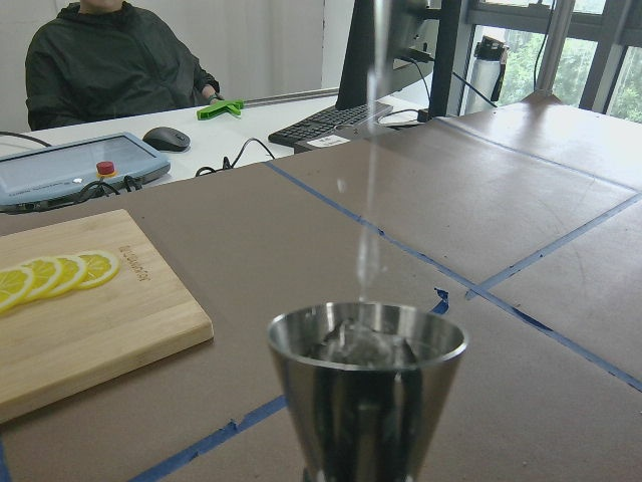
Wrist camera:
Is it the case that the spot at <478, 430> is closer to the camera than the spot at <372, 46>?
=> yes
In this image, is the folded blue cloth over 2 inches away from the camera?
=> not in frame
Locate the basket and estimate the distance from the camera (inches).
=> no basket in this image
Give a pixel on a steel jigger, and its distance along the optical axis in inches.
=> <366, 386>, 5.0 inches
